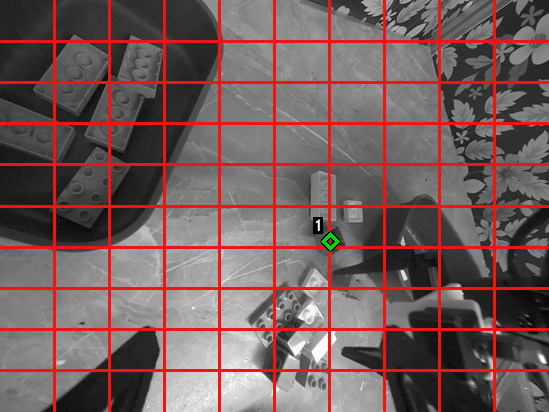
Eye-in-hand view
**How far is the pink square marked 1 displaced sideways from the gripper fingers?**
3.2 in right, more or less.

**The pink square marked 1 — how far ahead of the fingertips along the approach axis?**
Something like 8.1 in.

